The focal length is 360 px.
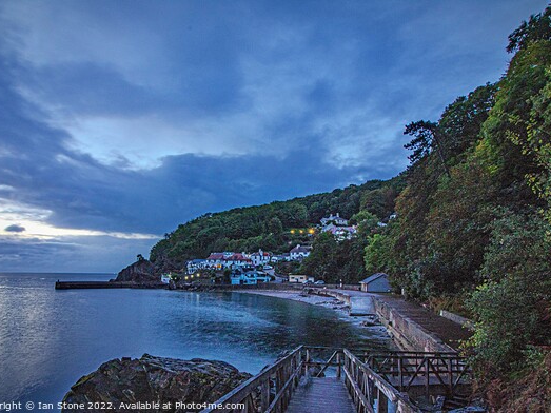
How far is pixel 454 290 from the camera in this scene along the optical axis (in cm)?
2410

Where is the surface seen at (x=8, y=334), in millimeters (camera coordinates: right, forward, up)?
(-25478, 35113, -12261)

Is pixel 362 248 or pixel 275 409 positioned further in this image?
pixel 362 248

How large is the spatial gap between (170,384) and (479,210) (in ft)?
53.3

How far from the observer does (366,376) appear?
23.6ft

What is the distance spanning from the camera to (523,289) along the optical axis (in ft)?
29.4

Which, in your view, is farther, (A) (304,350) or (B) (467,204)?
(B) (467,204)

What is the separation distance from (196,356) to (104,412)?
496 inches

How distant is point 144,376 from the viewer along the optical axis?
525 inches

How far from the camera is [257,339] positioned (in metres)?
30.0

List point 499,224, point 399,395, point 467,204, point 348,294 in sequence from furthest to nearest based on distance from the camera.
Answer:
1. point 348,294
2. point 467,204
3. point 499,224
4. point 399,395

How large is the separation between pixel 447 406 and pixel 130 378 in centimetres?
1096

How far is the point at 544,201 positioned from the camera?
14.8 m

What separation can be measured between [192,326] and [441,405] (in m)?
31.6

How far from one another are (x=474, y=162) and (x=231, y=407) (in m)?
22.1

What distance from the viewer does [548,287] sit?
28.7ft

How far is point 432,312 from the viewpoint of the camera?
25.6 meters

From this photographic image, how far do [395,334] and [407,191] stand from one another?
45.4 feet

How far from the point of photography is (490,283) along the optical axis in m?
9.80

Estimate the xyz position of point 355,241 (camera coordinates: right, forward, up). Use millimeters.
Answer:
(16963, 74996, -7448)

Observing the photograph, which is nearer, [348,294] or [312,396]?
[312,396]

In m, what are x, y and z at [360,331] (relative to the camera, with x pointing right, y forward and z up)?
(7.30, 30.27, -10.63)

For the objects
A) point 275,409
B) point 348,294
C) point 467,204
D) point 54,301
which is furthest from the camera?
point 54,301
